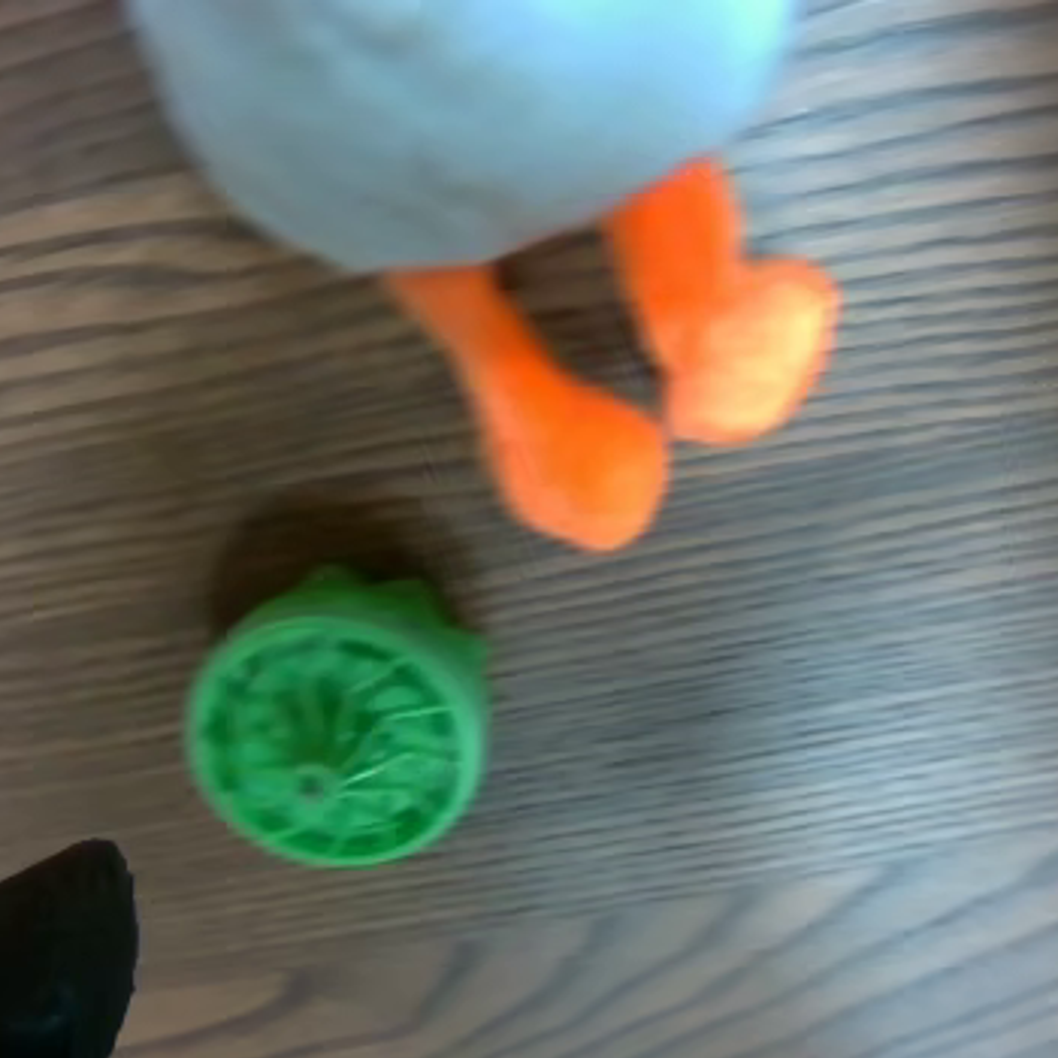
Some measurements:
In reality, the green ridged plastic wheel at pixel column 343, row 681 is 5.0 centimeters wide.
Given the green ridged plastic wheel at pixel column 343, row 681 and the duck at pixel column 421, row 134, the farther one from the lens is the green ridged plastic wheel.
